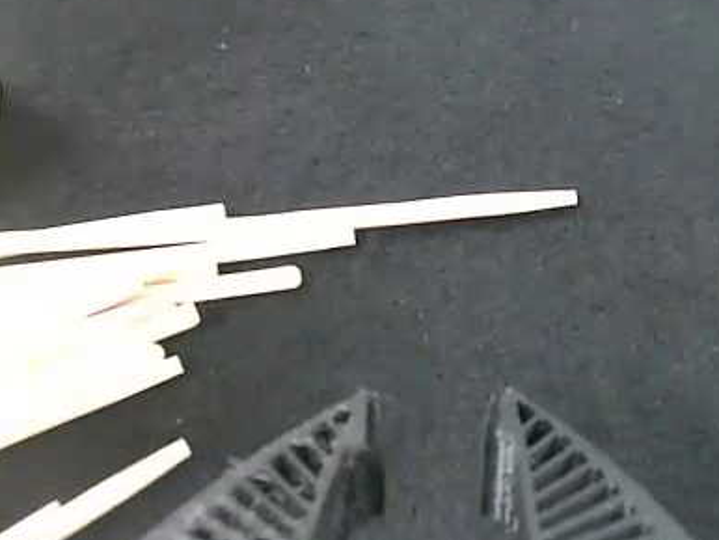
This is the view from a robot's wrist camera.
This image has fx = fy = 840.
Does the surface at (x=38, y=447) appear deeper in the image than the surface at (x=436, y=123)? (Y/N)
N.
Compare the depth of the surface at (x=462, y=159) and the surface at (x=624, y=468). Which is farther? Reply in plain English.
Of the surface at (x=462, y=159) and the surface at (x=624, y=468), the one with the larger depth is the surface at (x=462, y=159).
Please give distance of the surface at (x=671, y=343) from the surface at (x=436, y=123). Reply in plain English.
A straight line from the surface at (x=671, y=343) to the surface at (x=436, y=123) would be 8.4 cm long.
